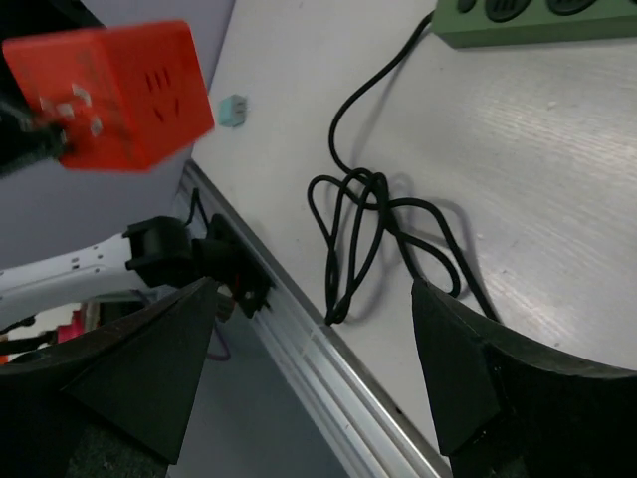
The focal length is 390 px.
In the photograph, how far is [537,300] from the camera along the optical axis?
0.901 feet

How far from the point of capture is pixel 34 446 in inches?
2.41

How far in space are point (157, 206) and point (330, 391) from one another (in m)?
0.563

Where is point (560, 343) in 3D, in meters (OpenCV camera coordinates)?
(0.158, 0.072, 0.261)

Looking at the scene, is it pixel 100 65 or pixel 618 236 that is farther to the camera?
pixel 618 236

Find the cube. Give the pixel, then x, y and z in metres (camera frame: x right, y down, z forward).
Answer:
(114, 91), at (-0.088, -0.061, 0.162)

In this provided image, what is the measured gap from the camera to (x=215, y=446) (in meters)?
0.616

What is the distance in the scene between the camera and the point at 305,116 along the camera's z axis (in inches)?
19.67

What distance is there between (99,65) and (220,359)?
21.31 inches

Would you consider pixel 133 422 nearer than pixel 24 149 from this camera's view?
Yes

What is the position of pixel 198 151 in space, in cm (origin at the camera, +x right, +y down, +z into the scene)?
(-24.8, -16.5, 75.6)

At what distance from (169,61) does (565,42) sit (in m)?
0.264

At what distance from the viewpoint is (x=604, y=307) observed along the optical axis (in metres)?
0.244

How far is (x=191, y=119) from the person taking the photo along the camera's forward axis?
0.204m

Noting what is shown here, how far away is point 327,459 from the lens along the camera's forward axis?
421 millimetres

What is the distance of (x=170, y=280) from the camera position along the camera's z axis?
1.653ft

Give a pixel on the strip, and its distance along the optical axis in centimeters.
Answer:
(538, 19), 26.1 centimeters

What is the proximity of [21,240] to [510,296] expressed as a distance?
788 millimetres
